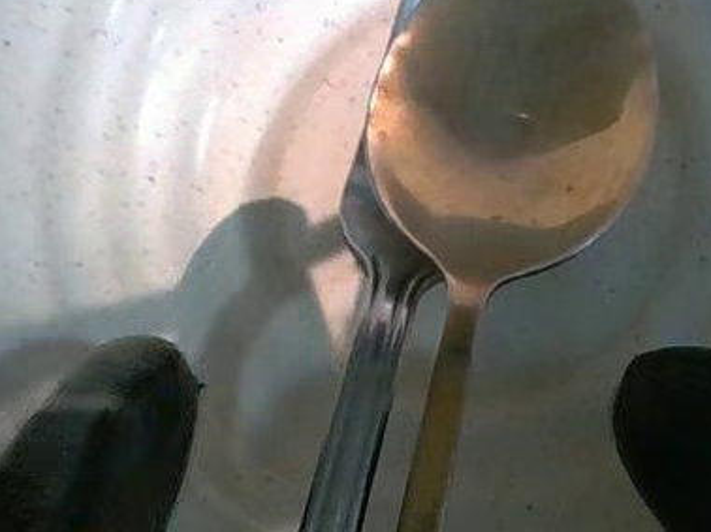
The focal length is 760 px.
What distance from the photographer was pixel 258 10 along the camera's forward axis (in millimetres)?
136

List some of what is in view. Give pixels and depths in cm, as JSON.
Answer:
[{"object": "spoon", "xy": [510, 113], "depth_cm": 11.4}]

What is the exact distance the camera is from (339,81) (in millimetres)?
140

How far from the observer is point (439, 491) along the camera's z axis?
9.2cm

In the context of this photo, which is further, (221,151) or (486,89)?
(221,151)

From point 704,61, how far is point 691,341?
0.153 feet

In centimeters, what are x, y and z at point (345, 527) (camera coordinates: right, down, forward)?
(-0.1, 3.1, 9.0)

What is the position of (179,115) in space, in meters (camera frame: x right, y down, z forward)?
(-0.031, -0.026, 0.137)

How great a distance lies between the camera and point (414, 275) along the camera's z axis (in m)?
0.11

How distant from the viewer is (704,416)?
82 millimetres

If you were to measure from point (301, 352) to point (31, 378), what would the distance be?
0.04 metres

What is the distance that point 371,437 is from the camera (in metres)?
0.10

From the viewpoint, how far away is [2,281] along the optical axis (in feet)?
0.40

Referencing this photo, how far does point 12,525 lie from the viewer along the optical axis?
63 millimetres

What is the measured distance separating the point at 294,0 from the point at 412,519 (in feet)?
0.30

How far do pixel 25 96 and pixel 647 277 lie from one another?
10.7 cm

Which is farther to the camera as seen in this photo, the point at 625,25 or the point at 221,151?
the point at 221,151
